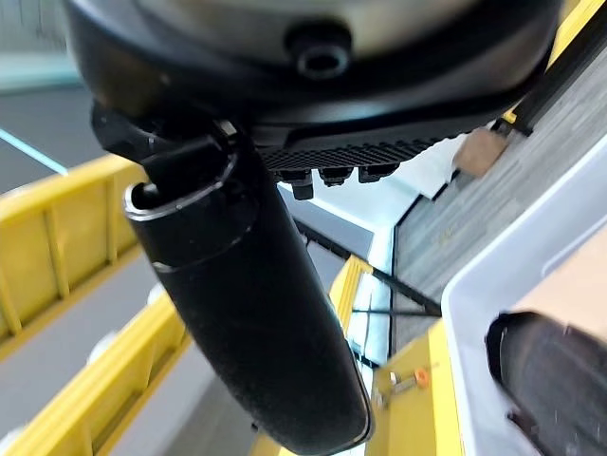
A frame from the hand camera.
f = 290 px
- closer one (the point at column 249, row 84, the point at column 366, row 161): point at column 249, row 84
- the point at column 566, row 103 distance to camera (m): 1.34
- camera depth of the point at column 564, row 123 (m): 1.28
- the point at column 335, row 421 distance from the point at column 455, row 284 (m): 0.52
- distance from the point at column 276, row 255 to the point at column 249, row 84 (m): 0.03
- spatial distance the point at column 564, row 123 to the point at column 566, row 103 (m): 0.15
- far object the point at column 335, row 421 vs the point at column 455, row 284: point at column 455, row 284
